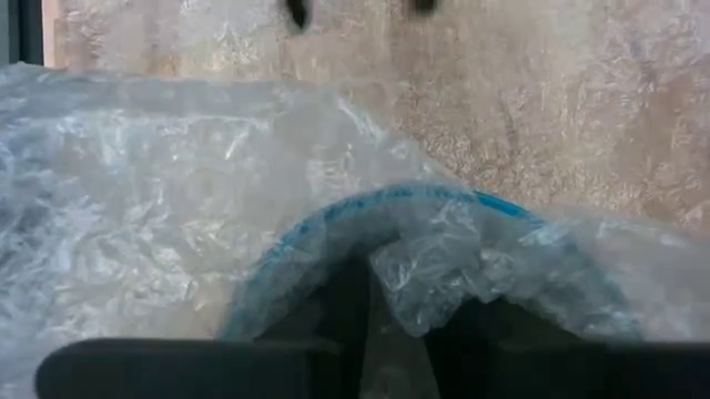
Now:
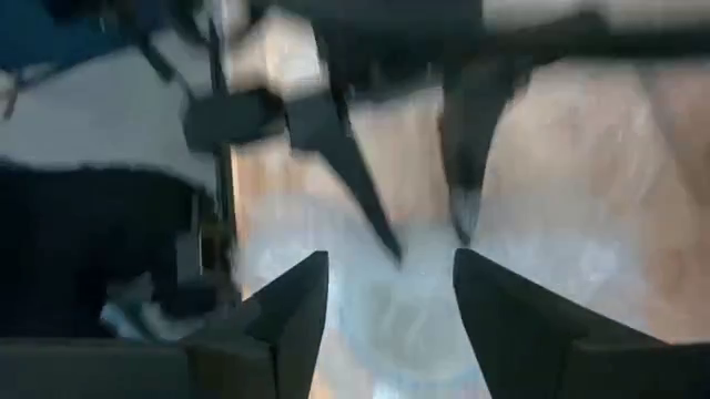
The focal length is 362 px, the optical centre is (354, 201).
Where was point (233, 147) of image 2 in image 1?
moved
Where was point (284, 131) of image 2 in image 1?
moved
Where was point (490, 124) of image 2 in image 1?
moved
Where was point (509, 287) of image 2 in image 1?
on the gripper
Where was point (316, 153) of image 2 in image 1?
moved
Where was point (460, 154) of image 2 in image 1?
moved
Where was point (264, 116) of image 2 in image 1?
moved
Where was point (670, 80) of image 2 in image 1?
out of view
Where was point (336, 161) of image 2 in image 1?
moved
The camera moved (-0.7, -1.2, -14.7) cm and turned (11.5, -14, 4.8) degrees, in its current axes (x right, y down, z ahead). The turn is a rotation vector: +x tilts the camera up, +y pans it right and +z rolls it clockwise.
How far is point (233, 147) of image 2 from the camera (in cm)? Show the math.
Match in image 1: it moved, so can't triangulate
Depth ~ 18.8 cm
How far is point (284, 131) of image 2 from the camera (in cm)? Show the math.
Match in image 1: it moved, so can't triangulate
Depth ~ 18.7 cm
